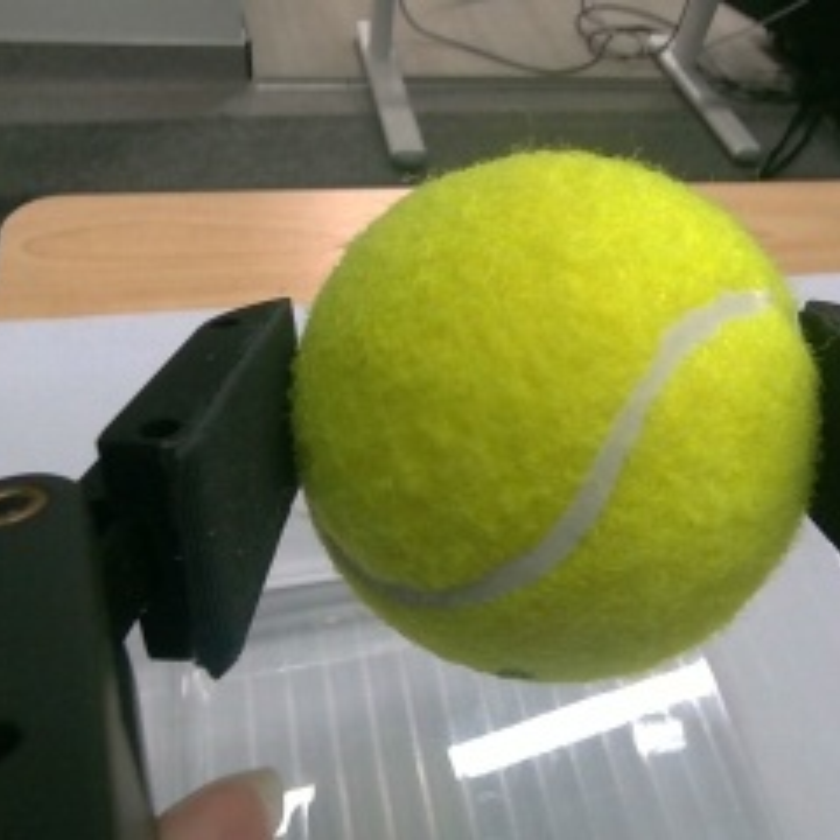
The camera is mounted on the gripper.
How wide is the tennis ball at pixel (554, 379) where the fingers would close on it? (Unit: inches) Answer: 2.6 in.
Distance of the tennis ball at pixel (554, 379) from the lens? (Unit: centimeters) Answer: 8.1 cm.
